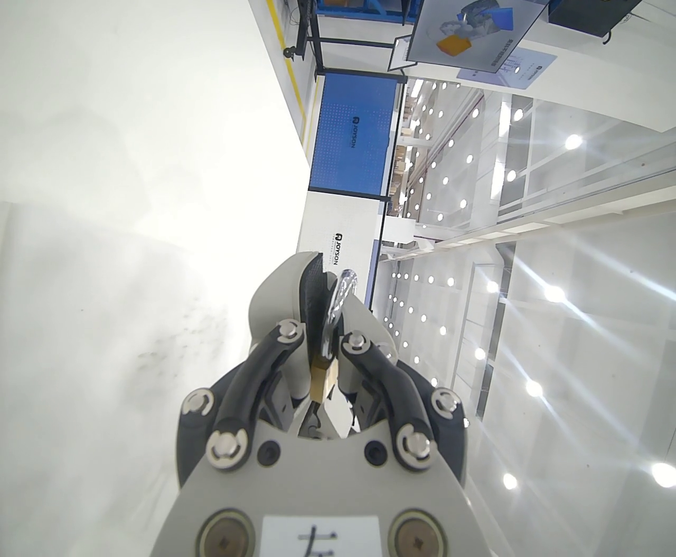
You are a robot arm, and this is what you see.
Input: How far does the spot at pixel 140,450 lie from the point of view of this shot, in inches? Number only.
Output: 7.7
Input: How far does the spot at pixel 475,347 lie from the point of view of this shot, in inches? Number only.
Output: 203.2
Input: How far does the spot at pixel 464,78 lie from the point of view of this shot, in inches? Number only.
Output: 110.6
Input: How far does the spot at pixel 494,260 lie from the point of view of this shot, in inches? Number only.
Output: 191.1
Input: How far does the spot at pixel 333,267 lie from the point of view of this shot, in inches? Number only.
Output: 123.9
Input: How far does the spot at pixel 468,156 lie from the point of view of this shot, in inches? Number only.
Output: 211.2
